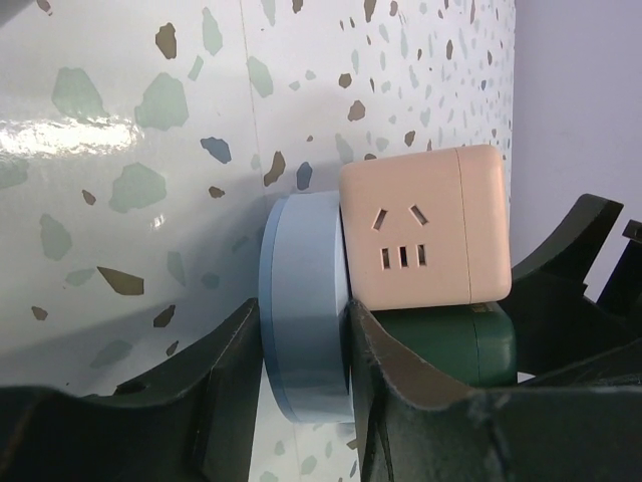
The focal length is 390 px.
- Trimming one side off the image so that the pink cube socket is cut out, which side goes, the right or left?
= right
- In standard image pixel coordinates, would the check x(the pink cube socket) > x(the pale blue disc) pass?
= yes
